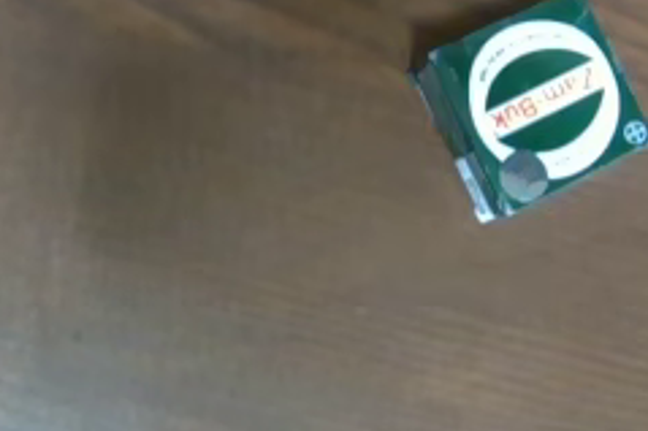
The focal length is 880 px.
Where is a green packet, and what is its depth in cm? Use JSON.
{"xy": [532, 101], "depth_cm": 30.6}
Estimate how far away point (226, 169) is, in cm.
31.6
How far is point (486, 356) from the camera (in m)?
0.32
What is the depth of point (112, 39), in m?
0.32
